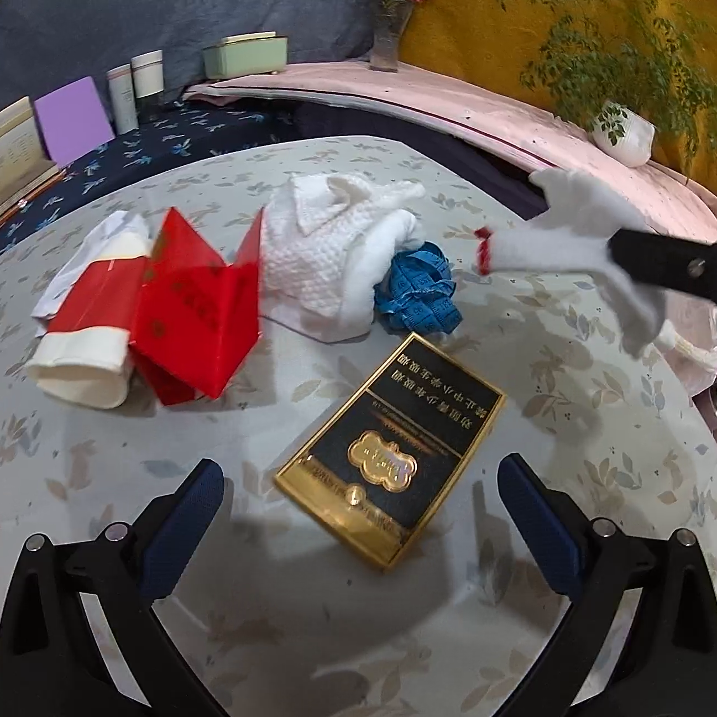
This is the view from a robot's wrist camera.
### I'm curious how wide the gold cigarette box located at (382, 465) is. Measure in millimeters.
Roughly 54 mm

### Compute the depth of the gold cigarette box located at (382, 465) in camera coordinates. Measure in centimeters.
Roughly 12.3 cm

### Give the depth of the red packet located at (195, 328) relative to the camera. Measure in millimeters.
Roughly 135 mm

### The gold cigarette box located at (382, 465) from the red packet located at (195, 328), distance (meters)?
Roughly 0.096 m

